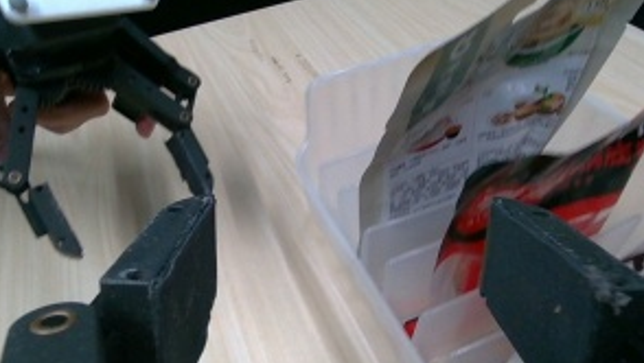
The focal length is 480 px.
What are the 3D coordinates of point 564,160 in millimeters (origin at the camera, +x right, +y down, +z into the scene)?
(84, -7, 168)

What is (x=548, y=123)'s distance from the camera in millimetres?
202

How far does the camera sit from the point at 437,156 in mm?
205

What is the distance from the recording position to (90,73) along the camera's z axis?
245 mm

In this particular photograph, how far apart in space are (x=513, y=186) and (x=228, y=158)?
9.75 inches

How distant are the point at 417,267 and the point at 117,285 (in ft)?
0.60

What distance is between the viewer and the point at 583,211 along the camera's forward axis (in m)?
0.20

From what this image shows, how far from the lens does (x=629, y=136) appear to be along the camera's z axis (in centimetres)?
17.4

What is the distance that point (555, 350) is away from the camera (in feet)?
0.25

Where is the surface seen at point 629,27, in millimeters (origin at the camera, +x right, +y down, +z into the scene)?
(304, -153, 483)

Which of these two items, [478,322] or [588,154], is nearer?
[588,154]

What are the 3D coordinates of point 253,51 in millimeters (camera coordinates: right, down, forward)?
(-71, -133, 487)

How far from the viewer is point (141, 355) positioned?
0.219ft

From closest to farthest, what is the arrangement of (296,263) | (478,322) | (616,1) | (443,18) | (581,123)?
1. (616,1)
2. (478,322)
3. (581,123)
4. (296,263)
5. (443,18)

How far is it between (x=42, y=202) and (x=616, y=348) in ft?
0.74

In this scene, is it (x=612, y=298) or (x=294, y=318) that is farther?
(x=294, y=318)

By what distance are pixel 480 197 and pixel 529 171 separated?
0.060 feet

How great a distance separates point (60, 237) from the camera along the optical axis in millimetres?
216

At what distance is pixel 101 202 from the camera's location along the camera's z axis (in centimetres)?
34.6

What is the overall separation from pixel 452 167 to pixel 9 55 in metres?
0.21

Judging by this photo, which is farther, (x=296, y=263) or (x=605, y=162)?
(x=296, y=263)

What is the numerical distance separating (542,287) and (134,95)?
22.8 centimetres

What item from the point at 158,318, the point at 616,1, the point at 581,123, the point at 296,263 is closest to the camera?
the point at 158,318
